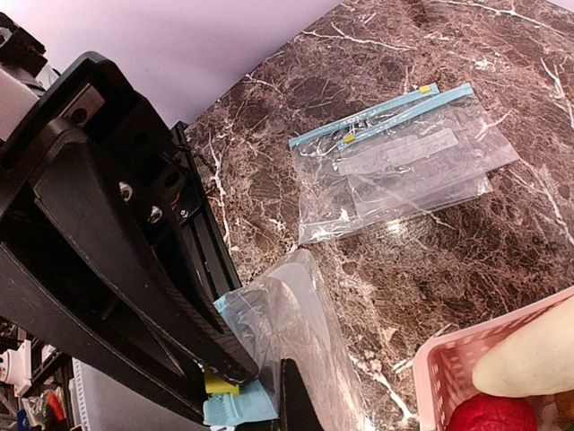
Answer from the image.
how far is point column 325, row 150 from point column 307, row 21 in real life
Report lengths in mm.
Approx. 397 millimetres

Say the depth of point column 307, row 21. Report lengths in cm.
Approx. 59.7 centimetres

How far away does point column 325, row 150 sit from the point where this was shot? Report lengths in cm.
Approx. 40.9 centimetres

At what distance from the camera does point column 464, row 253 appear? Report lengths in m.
Approx. 0.267 metres

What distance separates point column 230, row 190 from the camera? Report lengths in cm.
Approx. 48.4 centimetres

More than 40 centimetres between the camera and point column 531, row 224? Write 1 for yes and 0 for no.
0

